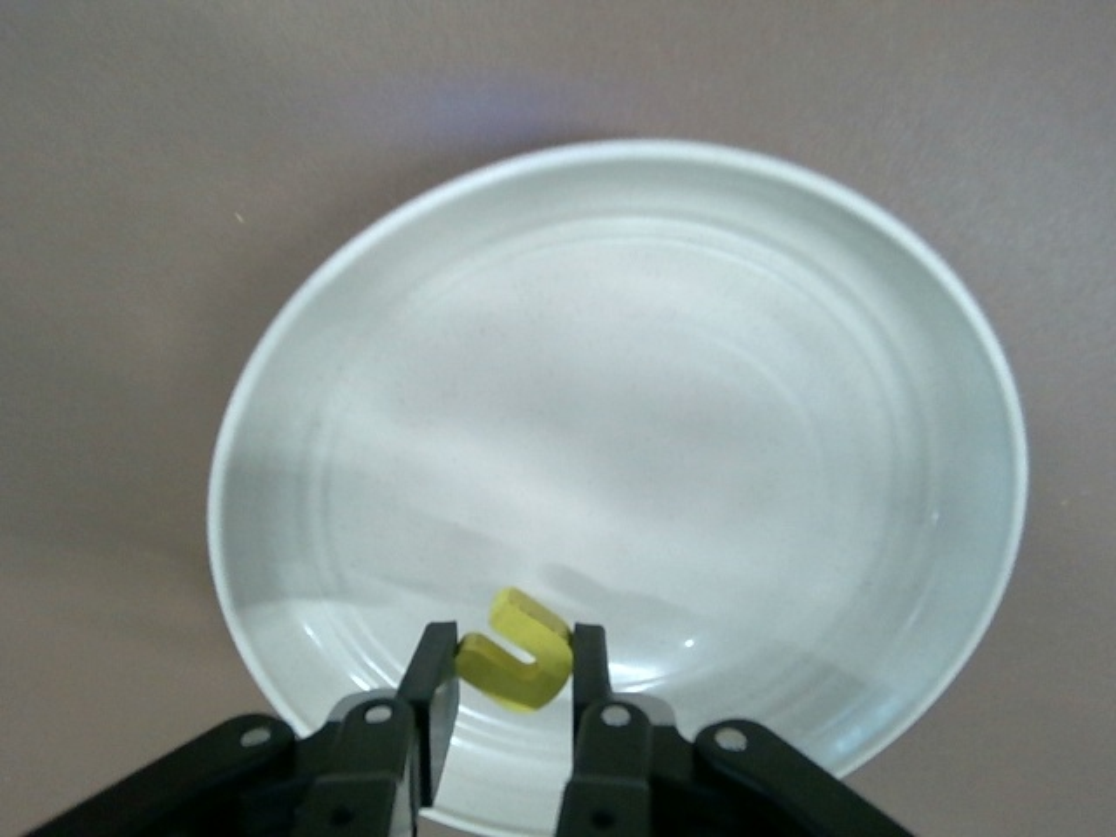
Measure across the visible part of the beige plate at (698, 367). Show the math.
Physical span ≈ 18.5 cm
Edges: (225, 415), (1026, 480)
Span in pixels = √((1026 − 225)² + (480 − 415)²) = 804 px
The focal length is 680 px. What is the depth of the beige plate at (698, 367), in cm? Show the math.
Distance = focal length × physical span ÷ span in pixels = 680 × 18.5 ÷ 804 = 15.6 cm
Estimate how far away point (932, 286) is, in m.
0.145
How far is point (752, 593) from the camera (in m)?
0.194
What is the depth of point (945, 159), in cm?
15.6
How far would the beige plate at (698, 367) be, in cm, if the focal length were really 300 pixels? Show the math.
Distance = focal length × physical span ÷ span in pixels = 300 × 18.5 ÷ 804 = 6.9 cm
